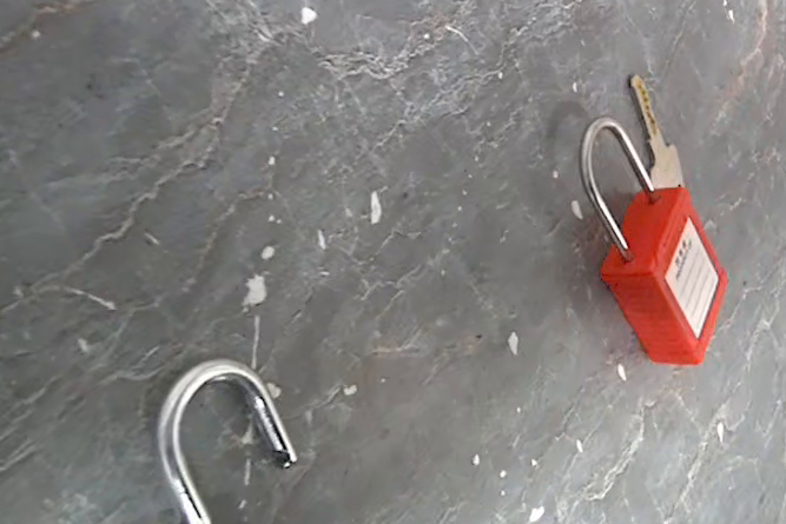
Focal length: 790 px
If the red padlock slid into the shackle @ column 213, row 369, which way would the shackle get knocked from the camera's view, right or left?

left

Horizontally speaking, is the shackle between the red padlock and the right edge of the image?

no

Compared with the shackle, does the red padlock need the focus ring turned more toward infinity?

yes

Making a collage where they overlap and the real depth order is kept, which of the red padlock or the shackle goes behind?

the red padlock

